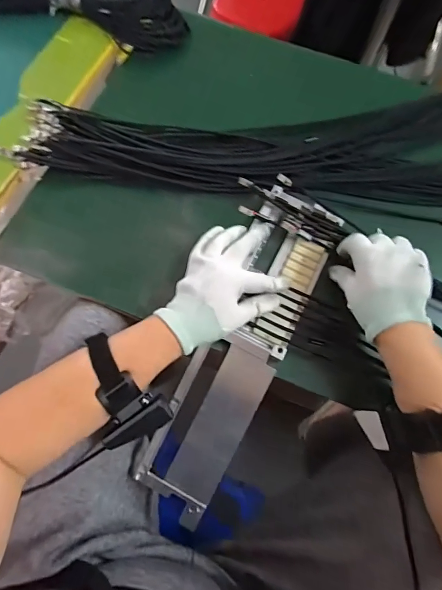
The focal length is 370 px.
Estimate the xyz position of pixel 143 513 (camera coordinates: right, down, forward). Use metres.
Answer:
(-0.096, 0.269, 0.468)

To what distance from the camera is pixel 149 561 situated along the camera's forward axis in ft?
1.39

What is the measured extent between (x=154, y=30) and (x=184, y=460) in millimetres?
609

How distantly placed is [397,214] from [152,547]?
0.53 meters

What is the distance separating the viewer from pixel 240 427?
1.360 feet

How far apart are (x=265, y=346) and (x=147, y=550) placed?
278mm

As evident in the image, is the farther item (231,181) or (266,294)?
(231,181)

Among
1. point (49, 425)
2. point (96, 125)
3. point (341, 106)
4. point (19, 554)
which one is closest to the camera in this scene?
point (49, 425)

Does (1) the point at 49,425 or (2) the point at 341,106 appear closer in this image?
(1) the point at 49,425

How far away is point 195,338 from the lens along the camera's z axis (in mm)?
381

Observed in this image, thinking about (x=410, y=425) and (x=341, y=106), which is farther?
(x=341, y=106)

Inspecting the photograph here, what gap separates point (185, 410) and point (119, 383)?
0.10 meters

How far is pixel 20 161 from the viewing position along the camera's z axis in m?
0.46

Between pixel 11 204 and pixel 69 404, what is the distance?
0.28 metres

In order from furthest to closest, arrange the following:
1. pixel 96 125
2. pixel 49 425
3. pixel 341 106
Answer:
pixel 341 106 > pixel 96 125 > pixel 49 425

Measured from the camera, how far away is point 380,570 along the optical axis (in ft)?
1.27

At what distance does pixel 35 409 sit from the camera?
1.095 ft

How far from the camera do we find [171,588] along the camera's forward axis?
1.264 feet

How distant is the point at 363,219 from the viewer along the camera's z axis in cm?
52.1

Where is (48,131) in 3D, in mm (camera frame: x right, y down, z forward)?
(-222, -210, 466)

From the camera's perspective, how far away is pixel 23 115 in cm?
47.7

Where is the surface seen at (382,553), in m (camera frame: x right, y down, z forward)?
(0.164, 0.262, 0.389)

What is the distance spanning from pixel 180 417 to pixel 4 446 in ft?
0.58
